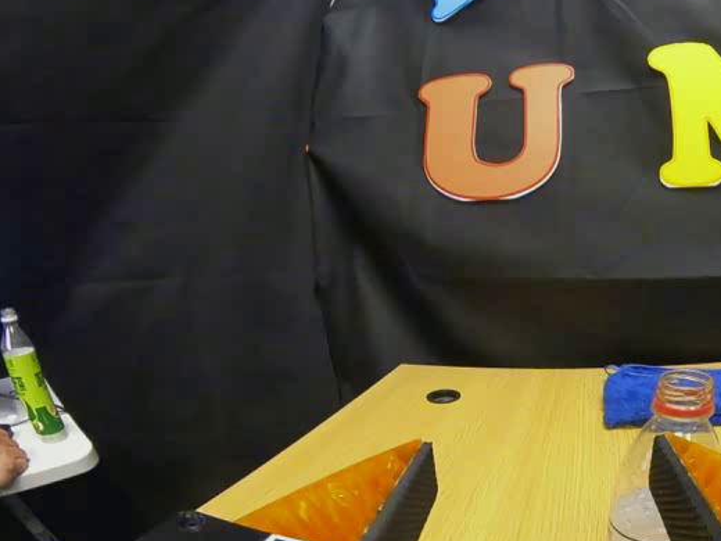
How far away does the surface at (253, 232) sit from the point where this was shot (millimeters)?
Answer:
830 mm.
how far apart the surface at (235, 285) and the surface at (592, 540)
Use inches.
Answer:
27.9 in.
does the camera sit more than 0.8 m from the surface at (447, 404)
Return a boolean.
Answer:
False
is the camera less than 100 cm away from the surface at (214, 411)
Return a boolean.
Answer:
True
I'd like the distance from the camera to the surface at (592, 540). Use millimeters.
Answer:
257 mm.
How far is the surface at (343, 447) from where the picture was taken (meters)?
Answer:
0.513 m.
